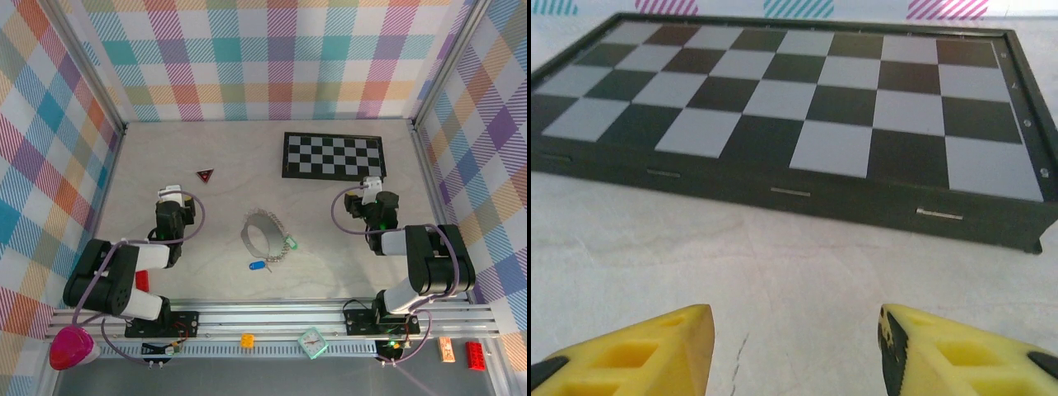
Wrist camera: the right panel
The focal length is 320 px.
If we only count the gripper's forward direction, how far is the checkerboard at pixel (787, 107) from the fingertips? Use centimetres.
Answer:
14.0
